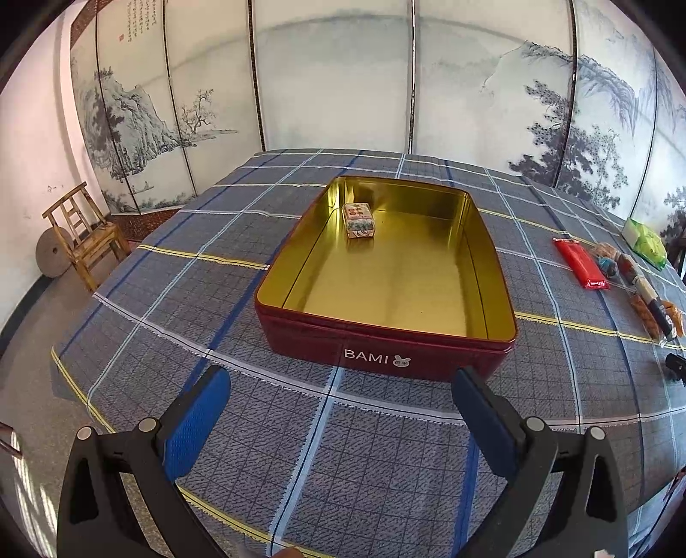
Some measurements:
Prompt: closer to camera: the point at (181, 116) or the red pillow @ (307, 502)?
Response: No red pillow in view, so I can't say.

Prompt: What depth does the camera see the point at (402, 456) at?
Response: about 136 mm

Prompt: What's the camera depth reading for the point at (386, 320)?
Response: about 217 mm

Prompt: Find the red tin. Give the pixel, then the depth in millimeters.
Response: (385, 352), 159 mm

